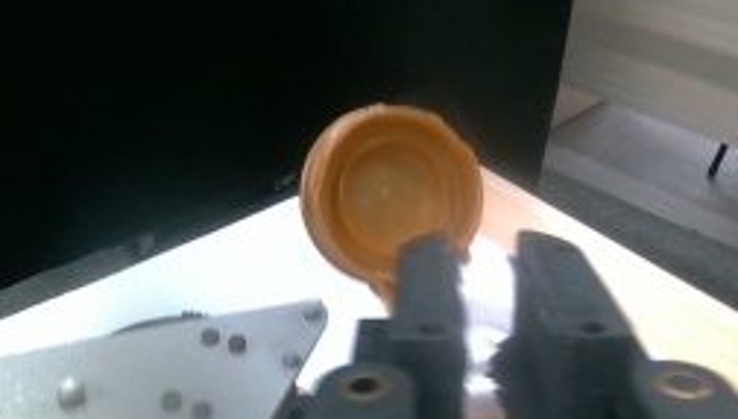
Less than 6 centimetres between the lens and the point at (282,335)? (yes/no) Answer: no
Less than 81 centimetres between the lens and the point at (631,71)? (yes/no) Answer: no
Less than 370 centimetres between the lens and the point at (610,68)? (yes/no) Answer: yes
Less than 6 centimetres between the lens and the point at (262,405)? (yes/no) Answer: no
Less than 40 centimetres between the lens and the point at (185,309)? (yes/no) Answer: no
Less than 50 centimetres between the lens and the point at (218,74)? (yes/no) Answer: no
